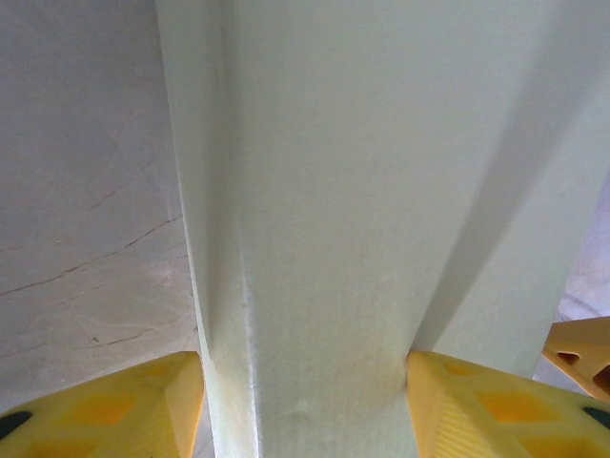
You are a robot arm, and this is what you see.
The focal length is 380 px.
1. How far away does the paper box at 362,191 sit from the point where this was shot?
0.070 m.
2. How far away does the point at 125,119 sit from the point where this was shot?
0.075 m.
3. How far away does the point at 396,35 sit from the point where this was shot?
0.063 m.
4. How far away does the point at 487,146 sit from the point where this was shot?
0.081 m.
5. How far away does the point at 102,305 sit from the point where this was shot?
0.087 m.
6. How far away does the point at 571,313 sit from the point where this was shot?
0.236 m.
